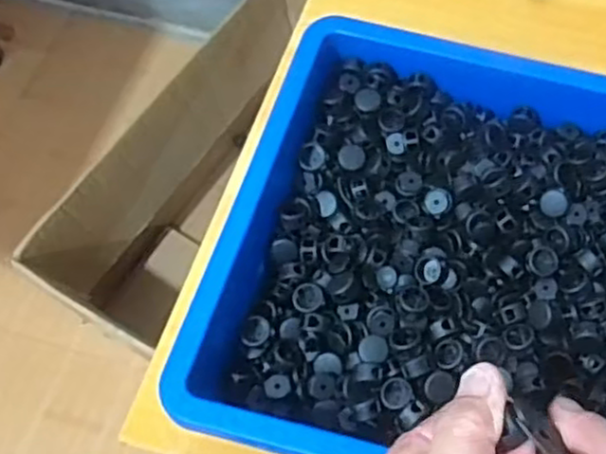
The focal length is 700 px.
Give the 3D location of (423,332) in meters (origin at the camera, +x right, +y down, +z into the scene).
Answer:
(0.067, 0.057, 0.372)

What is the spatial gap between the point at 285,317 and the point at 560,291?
0.155 metres

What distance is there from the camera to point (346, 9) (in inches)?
19.93

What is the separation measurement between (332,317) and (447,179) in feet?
0.347

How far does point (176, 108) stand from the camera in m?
0.891

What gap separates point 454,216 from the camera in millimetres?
407

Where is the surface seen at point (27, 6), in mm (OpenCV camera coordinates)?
(-424, -357, 1247)

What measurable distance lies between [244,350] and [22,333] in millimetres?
697

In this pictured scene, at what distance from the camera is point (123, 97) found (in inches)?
45.44

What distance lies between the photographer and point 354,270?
1.291 feet

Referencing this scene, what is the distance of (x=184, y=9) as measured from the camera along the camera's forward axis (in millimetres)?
1115

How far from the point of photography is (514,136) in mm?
420

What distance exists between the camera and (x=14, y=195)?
1.118 m

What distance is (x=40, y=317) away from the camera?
101.1 centimetres

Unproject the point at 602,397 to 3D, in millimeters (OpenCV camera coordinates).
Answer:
(159, 91, 348)
